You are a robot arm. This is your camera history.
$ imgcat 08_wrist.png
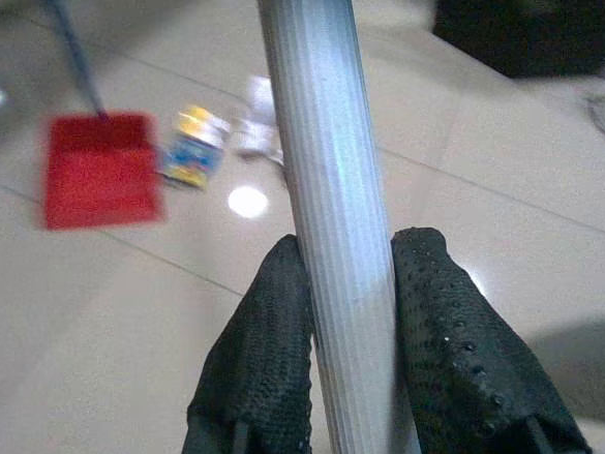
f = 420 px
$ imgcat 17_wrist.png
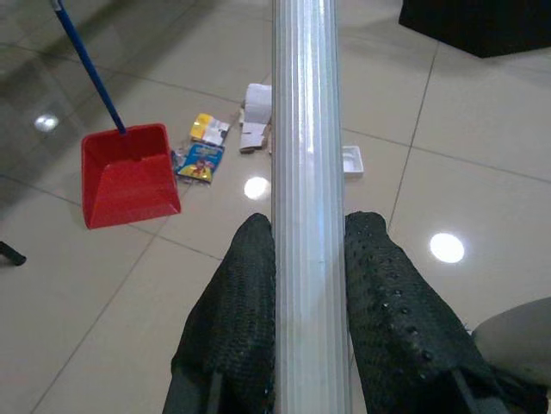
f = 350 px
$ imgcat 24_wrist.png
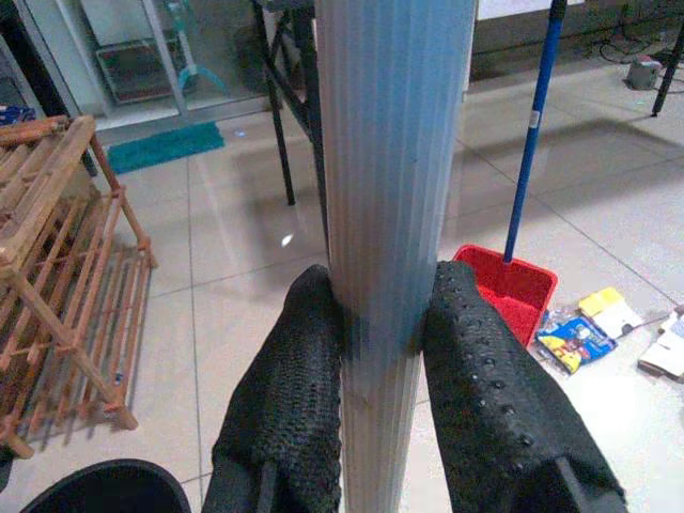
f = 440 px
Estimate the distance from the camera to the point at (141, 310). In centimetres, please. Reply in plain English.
Somewhere near 115.8 centimeters.
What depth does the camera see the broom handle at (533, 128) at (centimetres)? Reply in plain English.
It's 82.7 centimeters away.
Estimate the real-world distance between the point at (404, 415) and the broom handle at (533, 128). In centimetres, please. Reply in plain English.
84.7 centimeters
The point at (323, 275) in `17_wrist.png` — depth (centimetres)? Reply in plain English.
Somewhere near 8.2 centimeters.
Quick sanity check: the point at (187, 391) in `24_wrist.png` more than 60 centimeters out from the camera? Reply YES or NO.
YES
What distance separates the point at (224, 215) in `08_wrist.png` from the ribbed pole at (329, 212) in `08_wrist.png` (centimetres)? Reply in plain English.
That's roughly 94.8 centimeters.
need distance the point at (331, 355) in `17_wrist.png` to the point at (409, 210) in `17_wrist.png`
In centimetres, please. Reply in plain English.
approx 96.7 centimeters
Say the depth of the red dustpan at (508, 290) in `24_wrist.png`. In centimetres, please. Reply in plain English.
The depth is 107.4 centimeters.
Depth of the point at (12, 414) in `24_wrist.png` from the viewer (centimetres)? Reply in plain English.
Depth: 84.3 centimeters.
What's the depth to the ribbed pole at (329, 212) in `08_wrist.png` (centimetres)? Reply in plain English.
About 8.7 centimeters from the camera.
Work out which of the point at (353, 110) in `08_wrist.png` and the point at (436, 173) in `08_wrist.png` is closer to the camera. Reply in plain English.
The point at (353, 110) in `08_wrist.png` is nearer.
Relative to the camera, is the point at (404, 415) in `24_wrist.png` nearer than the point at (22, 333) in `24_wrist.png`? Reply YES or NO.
YES
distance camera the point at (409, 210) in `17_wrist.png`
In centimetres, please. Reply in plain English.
It's roughly 97.6 centimeters from the lens.
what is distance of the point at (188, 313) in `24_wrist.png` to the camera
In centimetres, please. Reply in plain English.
Somewhere near 113.5 centimeters.
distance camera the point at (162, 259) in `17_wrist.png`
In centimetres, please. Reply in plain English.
Approximately 89.8 centimeters.
